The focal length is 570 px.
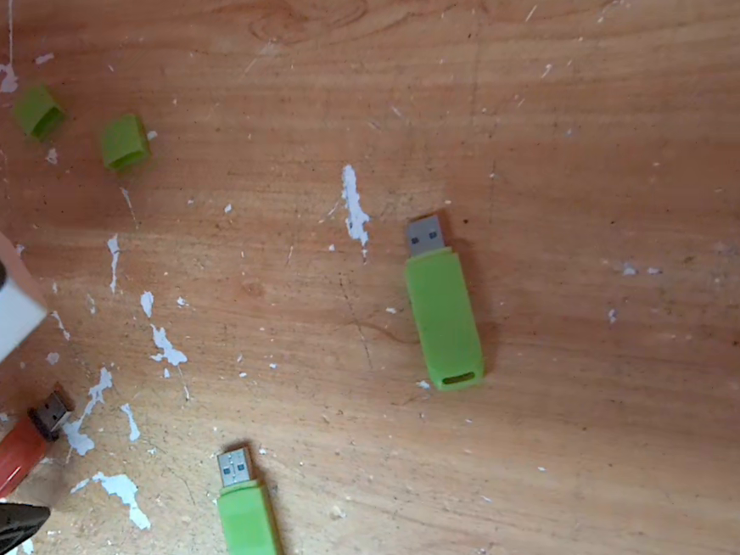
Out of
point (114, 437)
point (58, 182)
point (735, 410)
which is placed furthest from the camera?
point (58, 182)

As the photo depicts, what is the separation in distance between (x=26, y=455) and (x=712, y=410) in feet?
0.82

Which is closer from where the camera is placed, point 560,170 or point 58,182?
point 560,170

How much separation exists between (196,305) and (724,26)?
194 mm

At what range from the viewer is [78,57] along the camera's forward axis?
24.8cm

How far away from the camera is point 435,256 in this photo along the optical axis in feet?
0.68

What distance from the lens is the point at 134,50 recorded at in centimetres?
24.5

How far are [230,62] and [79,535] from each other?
19.6 centimetres

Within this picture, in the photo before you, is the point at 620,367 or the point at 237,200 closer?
the point at 620,367

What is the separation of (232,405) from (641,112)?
16.7cm

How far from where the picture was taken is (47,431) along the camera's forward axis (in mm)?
221

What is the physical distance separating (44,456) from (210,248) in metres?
0.11

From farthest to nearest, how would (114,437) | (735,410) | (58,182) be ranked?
(58,182) > (114,437) > (735,410)

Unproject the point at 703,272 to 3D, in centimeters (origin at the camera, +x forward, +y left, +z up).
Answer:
(20.5, -10.0, -0.1)

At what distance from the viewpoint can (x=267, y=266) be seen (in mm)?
222

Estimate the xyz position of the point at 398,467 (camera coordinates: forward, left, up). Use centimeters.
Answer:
(20.5, -0.9, -6.4)

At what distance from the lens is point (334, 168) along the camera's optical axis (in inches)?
8.87

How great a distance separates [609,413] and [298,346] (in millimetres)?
106

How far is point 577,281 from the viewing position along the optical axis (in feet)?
0.69

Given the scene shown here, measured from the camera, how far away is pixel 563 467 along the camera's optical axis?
200mm

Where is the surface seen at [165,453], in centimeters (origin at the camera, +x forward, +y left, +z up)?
(21.6, 8.4, -6.7)

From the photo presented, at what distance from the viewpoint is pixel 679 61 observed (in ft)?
0.71
